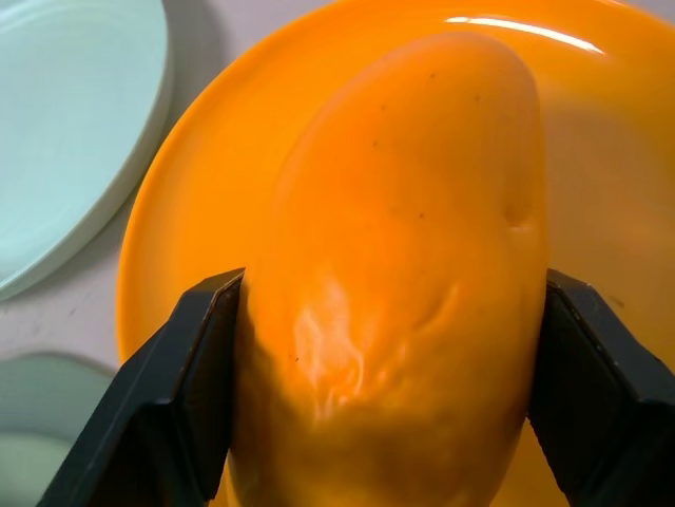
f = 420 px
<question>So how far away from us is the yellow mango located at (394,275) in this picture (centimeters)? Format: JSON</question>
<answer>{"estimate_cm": 6.2}</answer>
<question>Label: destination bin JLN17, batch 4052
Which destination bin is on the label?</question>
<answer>Bin JLN17</answer>
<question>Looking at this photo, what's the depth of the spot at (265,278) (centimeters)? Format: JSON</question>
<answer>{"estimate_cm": 7.1}</answer>
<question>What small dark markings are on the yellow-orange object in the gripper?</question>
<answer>Specks</answer>
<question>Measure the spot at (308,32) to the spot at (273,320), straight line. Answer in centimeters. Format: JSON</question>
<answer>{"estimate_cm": 13.3}</answer>
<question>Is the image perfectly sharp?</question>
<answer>No, the image looks somewhat soft and blurry.</answer>
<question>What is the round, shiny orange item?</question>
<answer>An orange plate</answer>
